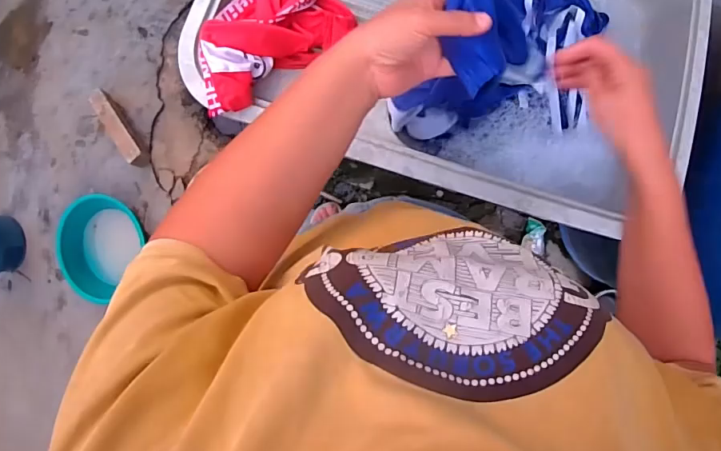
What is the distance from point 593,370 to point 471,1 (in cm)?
33.7

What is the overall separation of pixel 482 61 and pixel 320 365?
315 millimetres

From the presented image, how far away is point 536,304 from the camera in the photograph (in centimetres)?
28.4

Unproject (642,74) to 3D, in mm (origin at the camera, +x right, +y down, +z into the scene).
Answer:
(252, -126, 371)

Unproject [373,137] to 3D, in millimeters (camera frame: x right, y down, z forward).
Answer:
(18, -119, 663)

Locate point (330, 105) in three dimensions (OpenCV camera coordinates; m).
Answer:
(-0.024, -0.094, 0.384)

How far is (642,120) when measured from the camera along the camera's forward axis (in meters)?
0.379

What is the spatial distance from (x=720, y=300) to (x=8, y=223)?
6.570 ft

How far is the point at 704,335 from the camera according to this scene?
0.373 m

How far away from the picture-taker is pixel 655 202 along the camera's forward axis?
38.4 centimetres

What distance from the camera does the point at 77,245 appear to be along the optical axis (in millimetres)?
1409

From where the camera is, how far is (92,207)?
1401 mm

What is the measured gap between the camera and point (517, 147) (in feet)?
2.588

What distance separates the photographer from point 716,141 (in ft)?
2.271

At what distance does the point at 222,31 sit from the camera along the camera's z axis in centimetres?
58.1
